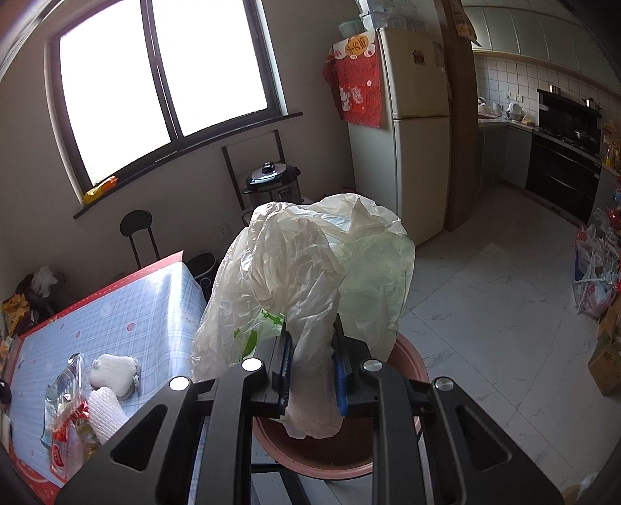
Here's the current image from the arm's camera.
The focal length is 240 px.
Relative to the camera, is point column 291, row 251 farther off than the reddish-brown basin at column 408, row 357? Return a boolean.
False
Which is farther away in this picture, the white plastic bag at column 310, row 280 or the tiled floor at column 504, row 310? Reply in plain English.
The more distant is the tiled floor.
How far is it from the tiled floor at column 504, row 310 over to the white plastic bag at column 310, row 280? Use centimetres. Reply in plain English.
Best guess: 142.8cm.
